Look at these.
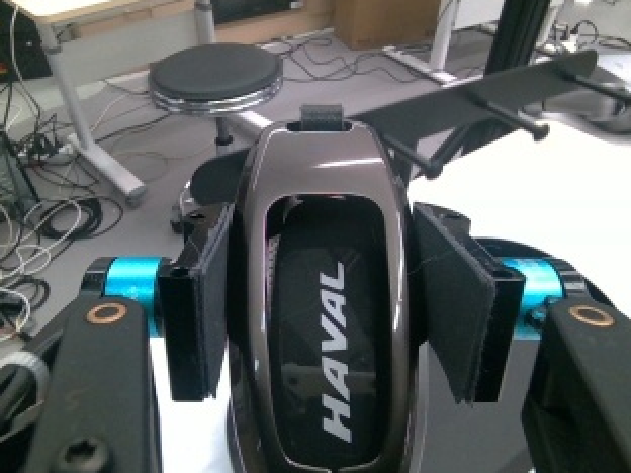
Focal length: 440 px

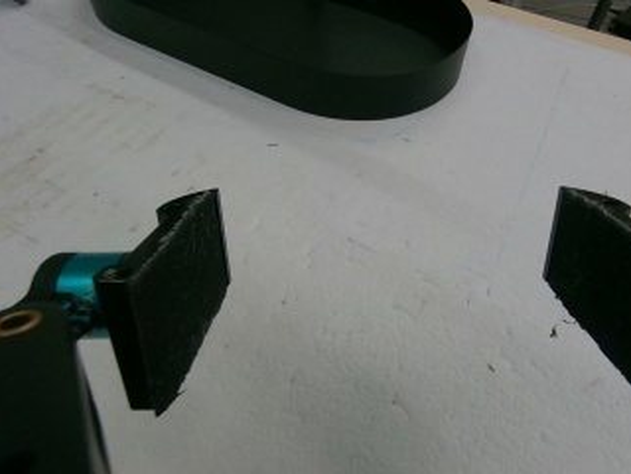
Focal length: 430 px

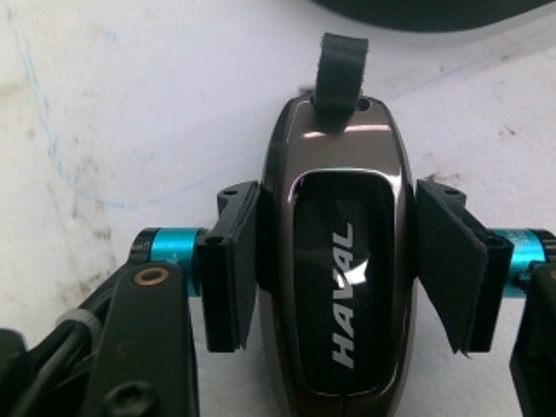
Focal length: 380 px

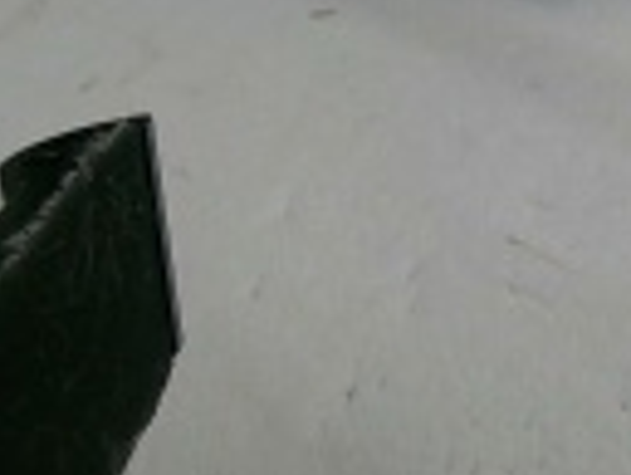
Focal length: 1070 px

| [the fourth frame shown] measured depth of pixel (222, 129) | 222 millimeters |
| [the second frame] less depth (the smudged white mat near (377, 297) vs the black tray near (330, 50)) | the smudged white mat |
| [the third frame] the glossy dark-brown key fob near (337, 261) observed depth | 88 millimeters |
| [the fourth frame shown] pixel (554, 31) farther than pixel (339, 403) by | 54 millimeters |
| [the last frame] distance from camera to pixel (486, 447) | 170 millimeters |
